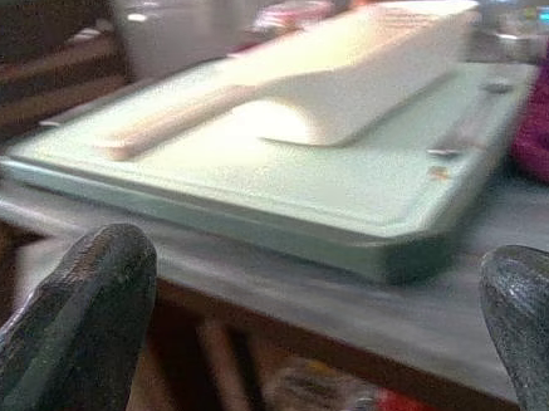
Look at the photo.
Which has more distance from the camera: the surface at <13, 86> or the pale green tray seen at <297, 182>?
The surface at <13, 86>
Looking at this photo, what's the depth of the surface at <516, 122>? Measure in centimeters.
Around 29.9 cm
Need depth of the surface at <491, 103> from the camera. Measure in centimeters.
Around 34.2 cm
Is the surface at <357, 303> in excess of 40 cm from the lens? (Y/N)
N
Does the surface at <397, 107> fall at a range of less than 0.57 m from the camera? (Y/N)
Y
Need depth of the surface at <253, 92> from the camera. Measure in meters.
Around 0.302 m
